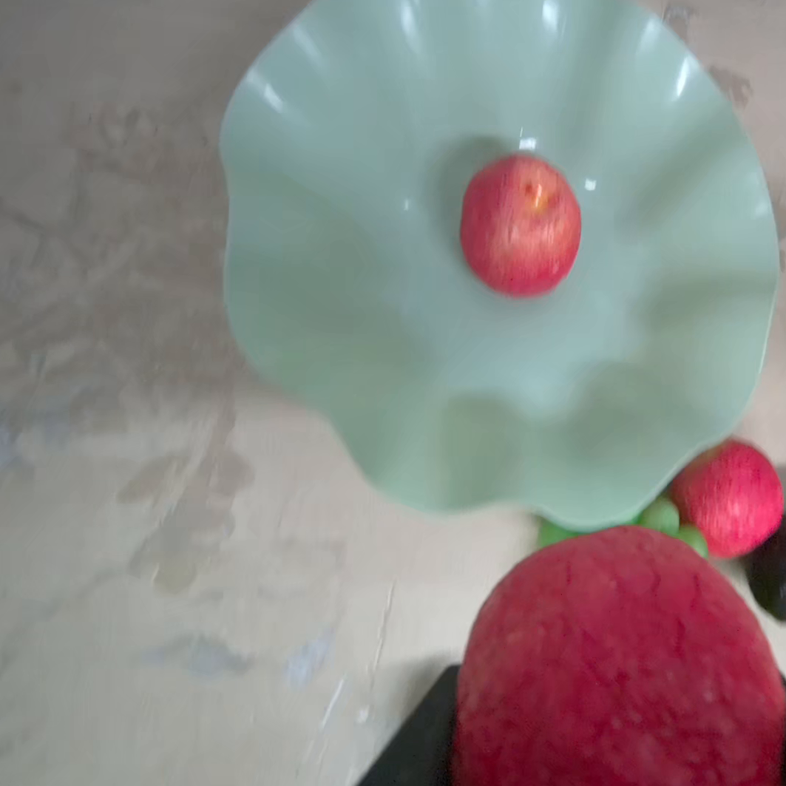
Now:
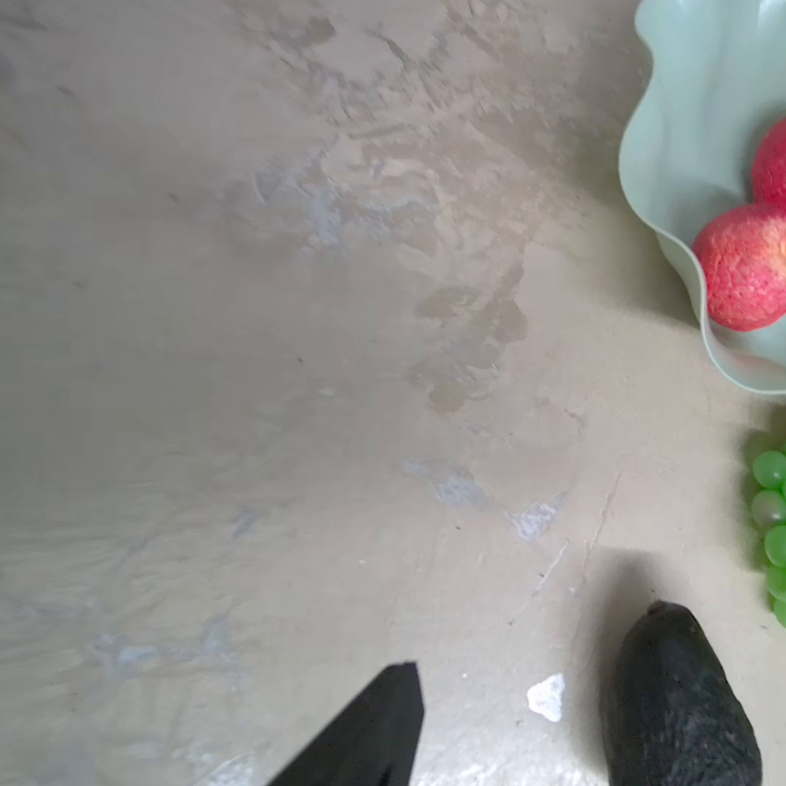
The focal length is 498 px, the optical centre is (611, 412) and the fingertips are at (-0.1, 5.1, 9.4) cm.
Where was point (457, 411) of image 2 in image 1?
[191, 585]
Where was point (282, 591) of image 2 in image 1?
out of view
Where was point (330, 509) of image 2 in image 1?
[73, 724]
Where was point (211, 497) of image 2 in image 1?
out of view
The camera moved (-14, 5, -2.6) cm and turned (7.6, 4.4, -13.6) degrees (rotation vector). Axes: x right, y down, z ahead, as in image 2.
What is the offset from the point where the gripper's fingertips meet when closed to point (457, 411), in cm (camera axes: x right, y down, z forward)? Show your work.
In image 1: (191, 585)
Lens distortion: small
Without the rotation = (191, 585) rotated by (-7.6, -4.4, 13.6) degrees = (57, 555)
Shift in x = 57 - 457 = -400 px
Pixels from centre = 57 - 611 = -554 px
Depth = (focal length * move right - pixels from centre * move ahead) / shift = (498 * (-14) - (-554) * (-2.6)) / (-400) = (-6972 - 1440.4) / (-400) = -8412.4 / (-400) = 21.0 cm
Right of the camera = (x - centre x) * depth / focal length = (457 - 611) * 21.0 / 498 = -6.5 cm
Down from the camera = (y - centre y) * depth / focal length = (411 - 412) * 21.0 / 498 = 0.0 cm
Offset = (right, down, depth) - fingertips = (-6.5, 0.0, 21.0) - (-0.1, 5.1, 9.4) = (-6.4, -5.1, 11.6) cm
Would the fingertips close on that exact spot? no
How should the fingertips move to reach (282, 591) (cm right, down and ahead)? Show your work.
In image 1: out of view, so can't triangulate
Depth: about 18.0 cm
Right of the camera: about -11.9 cm
Down from the camera: about 6.1 cm
Offset = (right, down, depth) - fingertips = (-11.9, 6.1, 18.0) - (-0.1, 5.1, 9.4) = (-11.8, 1.0, 8.6) cm
Would the fingertips close on that exact spot? no
